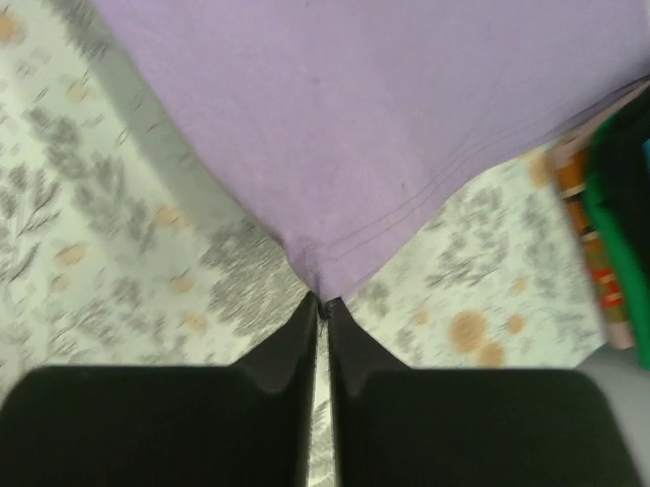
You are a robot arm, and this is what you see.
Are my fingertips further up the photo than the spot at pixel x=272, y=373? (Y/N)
Y.
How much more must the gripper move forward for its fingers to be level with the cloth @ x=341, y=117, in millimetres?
176 millimetres forward.
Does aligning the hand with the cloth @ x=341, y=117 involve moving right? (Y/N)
Y
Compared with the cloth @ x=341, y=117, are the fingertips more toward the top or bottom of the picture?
Bottom.
